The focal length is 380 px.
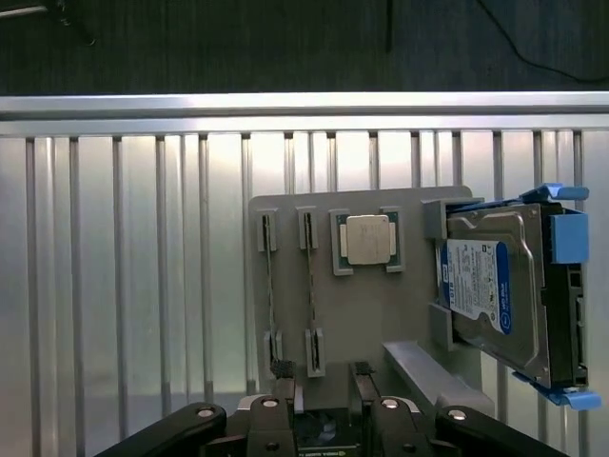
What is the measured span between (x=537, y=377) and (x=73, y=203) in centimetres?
38.7

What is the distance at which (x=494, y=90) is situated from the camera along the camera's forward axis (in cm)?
125.6

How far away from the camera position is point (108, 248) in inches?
13.57

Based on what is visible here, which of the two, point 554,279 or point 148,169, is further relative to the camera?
point 148,169

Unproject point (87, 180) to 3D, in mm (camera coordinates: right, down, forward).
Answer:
(-201, -49, 345)

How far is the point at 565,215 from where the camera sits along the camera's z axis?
194 millimetres

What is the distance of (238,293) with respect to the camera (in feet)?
1.143

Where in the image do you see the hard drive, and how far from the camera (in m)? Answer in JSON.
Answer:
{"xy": [495, 286], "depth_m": 0.245}

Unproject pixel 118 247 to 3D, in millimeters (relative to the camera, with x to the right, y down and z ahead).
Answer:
(-173, 13, 347)

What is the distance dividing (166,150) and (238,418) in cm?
29.9

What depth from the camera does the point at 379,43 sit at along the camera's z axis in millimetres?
1239

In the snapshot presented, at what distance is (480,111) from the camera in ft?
1.178

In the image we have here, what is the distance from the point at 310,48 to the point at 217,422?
130.8cm

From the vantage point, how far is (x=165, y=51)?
1.205 m

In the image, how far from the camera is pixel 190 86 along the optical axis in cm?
120.1

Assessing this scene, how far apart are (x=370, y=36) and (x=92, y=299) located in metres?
1.219

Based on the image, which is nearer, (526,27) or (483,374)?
(483,374)

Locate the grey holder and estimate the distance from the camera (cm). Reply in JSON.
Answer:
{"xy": [381, 314], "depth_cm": 34.4}

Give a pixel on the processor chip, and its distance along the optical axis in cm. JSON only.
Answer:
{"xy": [366, 238], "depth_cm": 33.1}

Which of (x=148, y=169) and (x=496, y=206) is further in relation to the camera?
(x=148, y=169)
